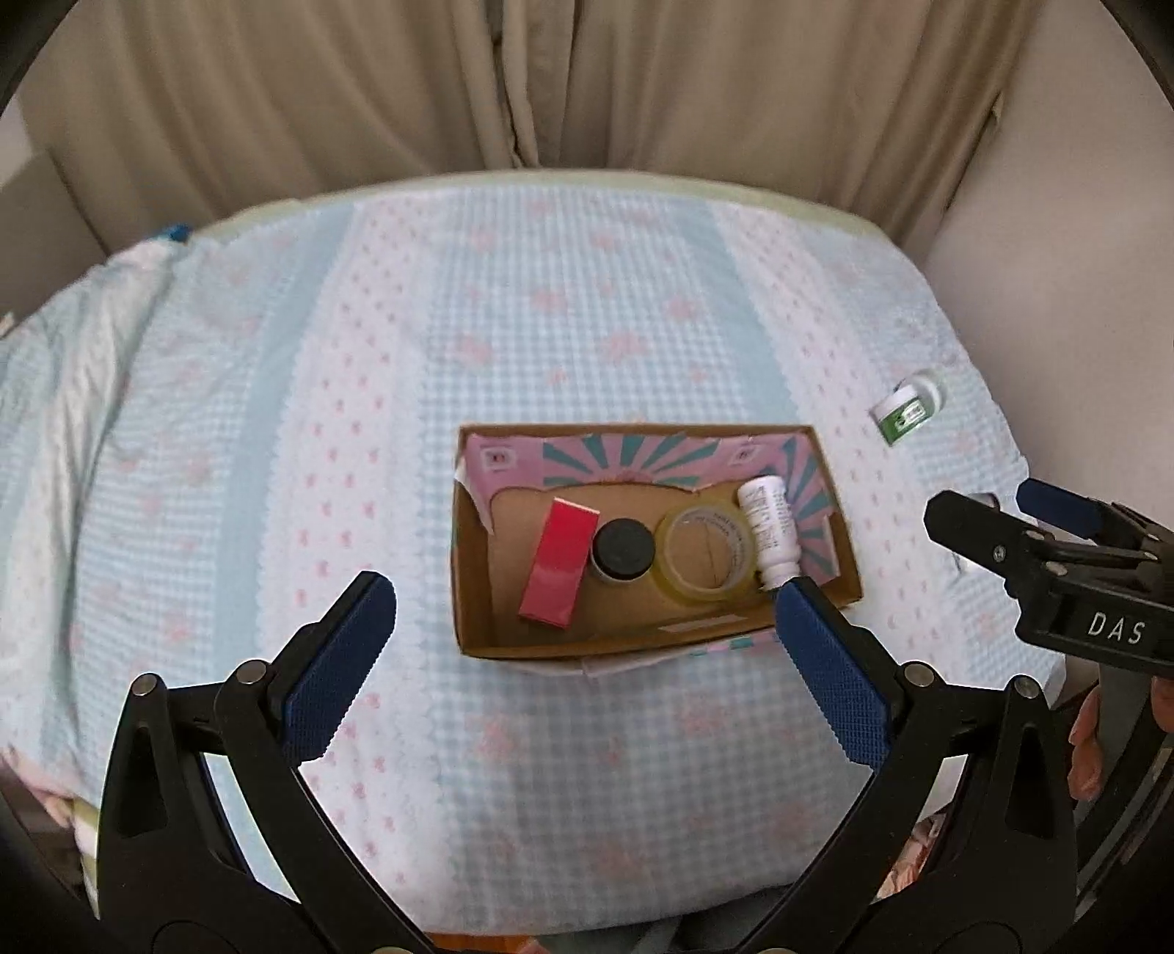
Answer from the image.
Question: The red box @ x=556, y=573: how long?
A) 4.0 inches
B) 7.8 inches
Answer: A) 4.0 inches

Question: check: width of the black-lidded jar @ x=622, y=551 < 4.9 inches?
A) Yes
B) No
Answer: A) Yes

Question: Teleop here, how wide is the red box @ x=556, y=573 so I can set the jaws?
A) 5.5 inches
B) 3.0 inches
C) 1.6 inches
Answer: C) 1.6 inches

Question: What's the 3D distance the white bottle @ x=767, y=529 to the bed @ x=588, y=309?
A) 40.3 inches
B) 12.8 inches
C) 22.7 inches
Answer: B) 12.8 inches

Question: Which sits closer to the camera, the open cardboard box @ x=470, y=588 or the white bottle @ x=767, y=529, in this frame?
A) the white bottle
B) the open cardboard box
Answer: B) the open cardboard box

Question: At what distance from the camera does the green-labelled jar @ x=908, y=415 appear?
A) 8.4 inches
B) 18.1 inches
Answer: B) 18.1 inches

